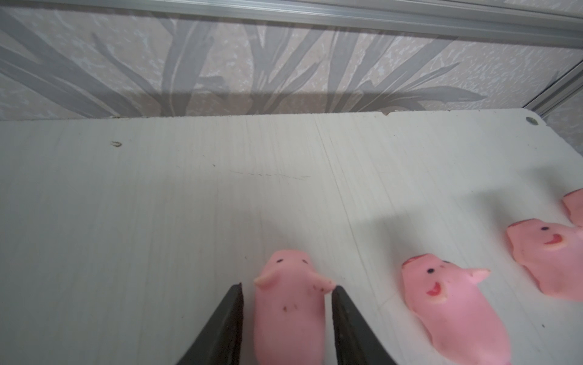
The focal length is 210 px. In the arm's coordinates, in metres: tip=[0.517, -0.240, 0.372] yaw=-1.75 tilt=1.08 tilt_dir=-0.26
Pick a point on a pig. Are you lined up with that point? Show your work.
Pig: pixel (292, 288)
Where the gripper would land, going straight down: (288, 300)
Error right in the picture ~ -0.001 m
Error up in the picture ~ 0.003 m
Picture right, in the arm's axes = (cos(yaw), sin(yaw)) = (cos(-1.75), sin(-1.75)) = (-0.178, -0.984)
Picture up, in the arm's axes = (-sin(yaw), cos(yaw)) = (0.984, -0.178)
Move = error right * picture right + error up * picture up = -0.001 * (-0.178, -0.984) + 0.003 * (0.984, -0.178) = (0.003, 0.000) m
Target = tip + move = (0.517, -0.240) + (0.003, 0.000) = (0.520, -0.240) m
Length of the move = sqrt(0.003**2 + 0.000**2) = 0.003 m
Lined up (within 0.02 m)? 0.003 < 0.02, so yes
